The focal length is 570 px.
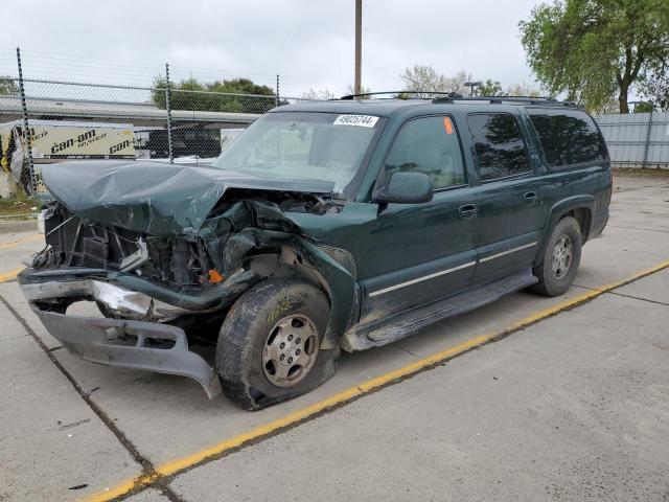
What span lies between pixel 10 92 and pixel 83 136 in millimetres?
5181

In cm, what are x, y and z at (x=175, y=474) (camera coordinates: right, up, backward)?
(-79, -110, -281)

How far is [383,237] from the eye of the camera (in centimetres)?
375

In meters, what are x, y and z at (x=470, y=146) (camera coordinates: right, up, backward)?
(1.07, 0.82, -4.46)

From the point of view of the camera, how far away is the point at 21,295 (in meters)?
5.70

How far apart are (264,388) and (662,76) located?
28.2 metres

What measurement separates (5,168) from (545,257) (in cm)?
1251

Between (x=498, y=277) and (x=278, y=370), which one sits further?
(x=498, y=277)

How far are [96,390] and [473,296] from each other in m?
2.91

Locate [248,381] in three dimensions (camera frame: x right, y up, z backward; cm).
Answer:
(-49, -74, -325)

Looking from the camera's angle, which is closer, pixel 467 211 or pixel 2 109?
pixel 467 211

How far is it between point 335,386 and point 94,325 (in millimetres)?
1537

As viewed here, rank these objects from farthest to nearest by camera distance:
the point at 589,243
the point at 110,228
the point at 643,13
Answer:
the point at 643,13, the point at 589,243, the point at 110,228

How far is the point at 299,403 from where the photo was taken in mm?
3527

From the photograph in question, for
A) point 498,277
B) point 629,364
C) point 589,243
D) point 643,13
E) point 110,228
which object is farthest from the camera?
point 643,13

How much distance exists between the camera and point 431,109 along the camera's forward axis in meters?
4.25

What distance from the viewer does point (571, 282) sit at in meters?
5.94

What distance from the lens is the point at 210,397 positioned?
3.21 m

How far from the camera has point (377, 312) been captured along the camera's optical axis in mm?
3885

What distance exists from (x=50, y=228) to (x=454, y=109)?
122 inches

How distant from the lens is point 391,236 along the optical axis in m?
3.80

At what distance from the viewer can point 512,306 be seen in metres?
5.46

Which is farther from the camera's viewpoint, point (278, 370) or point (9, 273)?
point (9, 273)
